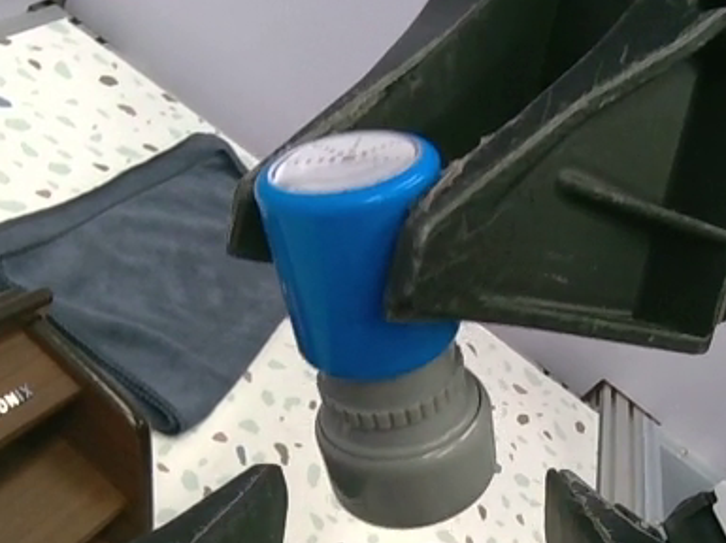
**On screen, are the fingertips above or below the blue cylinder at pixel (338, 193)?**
Below

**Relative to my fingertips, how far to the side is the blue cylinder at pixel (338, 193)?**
Left 0.007 metres

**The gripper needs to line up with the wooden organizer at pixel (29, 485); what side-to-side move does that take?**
Left 0.186 metres

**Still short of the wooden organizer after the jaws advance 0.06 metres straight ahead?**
Yes

